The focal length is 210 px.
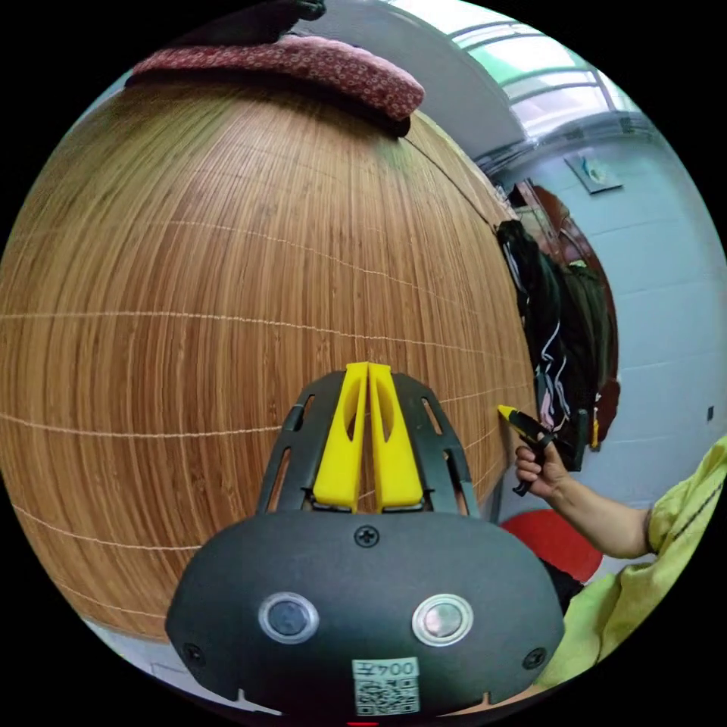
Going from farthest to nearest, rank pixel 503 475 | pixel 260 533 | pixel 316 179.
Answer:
pixel 503 475 → pixel 316 179 → pixel 260 533

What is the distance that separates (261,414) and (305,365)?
0.048 metres

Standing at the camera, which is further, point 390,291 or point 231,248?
point 390,291

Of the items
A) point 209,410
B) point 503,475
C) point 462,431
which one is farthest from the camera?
point 503,475

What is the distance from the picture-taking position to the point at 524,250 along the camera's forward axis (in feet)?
2.062

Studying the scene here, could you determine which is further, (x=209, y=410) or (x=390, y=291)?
(x=390, y=291)

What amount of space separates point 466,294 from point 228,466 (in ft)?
1.345

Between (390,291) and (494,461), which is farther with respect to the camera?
(494,461)

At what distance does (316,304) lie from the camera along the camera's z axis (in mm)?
167

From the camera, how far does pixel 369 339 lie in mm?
198

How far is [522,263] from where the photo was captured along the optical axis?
25.15 inches

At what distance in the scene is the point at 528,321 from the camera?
0.654m

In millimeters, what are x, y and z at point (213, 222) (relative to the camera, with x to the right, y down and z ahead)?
(-118, -114, 117)

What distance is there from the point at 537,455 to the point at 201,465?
48.4cm

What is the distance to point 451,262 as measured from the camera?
0.331 m

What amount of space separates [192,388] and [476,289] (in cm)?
46.8

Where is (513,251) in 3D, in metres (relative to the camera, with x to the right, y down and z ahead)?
(0.575, -0.463, 0.640)

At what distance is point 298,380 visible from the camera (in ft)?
0.495

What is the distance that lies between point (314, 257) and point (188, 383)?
0.461ft

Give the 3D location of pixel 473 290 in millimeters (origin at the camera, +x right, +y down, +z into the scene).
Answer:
(214, -157, 374)

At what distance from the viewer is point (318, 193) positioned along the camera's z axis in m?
0.178

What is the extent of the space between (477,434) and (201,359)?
1.206 feet

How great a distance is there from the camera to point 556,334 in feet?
2.069
